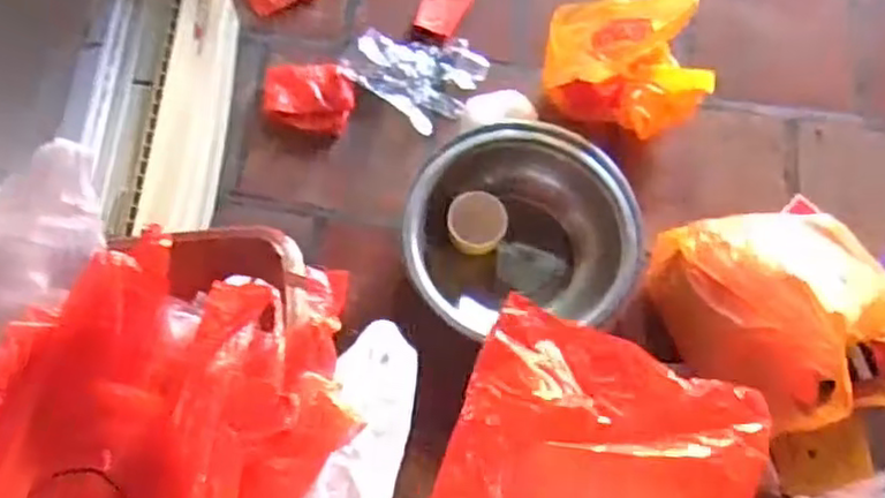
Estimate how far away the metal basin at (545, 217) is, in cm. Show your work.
Edges: (402, 231), (644, 231)
Actual size ≈ 37.3 cm
Size in the image = 644 - 402 = 242 px
Focal length ≈ 770 px
Distance = focal length × actual size / size in the image = 770 × 37.3 / 242 = 118.7 cm
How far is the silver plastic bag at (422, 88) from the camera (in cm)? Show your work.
Edges: (357, 37), (458, 116)
Actual size ≈ 22.4 cm
Size in the image = √((458 - 357)² + (116 - 37)²) = 128 px
Distance = focal length × actual size / size in the image = 770 × 22.4 / 128 = 134.8 cm
